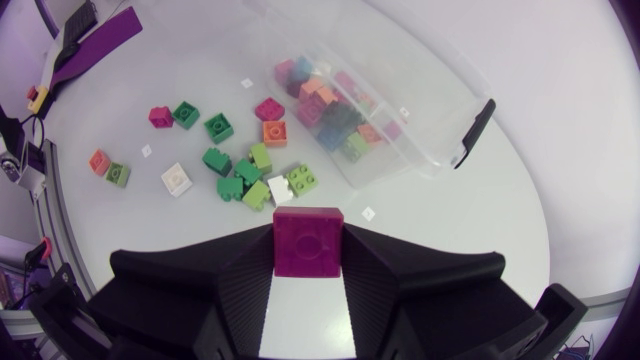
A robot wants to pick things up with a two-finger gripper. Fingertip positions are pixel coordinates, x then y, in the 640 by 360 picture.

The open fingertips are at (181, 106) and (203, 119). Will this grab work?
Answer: Yes

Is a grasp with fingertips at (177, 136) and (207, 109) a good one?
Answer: Yes

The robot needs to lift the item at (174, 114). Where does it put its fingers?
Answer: [[177, 142], [200, 97]]

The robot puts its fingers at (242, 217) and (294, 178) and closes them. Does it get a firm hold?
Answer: Yes

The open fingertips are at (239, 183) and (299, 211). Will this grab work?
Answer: No

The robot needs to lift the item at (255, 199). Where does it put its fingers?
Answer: [[215, 189], [277, 173]]

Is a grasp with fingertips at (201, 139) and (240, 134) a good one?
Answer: Yes

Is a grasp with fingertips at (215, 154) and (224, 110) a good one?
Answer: No

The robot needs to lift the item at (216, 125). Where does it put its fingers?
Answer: [[204, 141], [235, 122]]

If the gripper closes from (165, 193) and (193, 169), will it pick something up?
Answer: Yes

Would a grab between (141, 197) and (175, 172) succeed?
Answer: No

